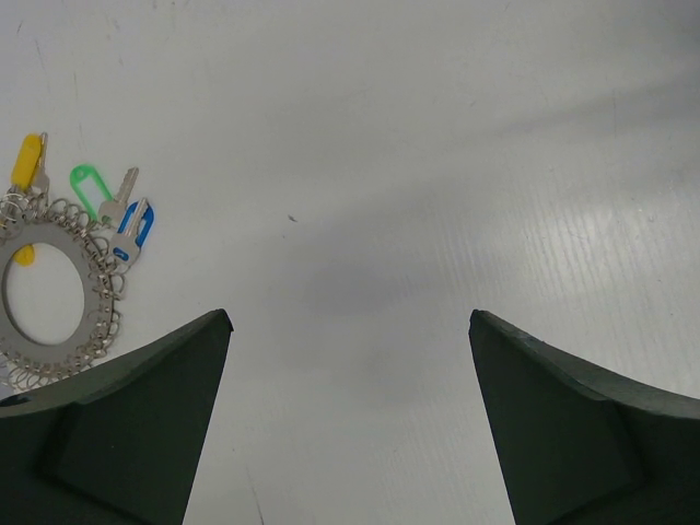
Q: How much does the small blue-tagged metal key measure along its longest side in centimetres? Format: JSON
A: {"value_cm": 4.9}
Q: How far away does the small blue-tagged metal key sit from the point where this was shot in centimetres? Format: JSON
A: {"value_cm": 32.5}
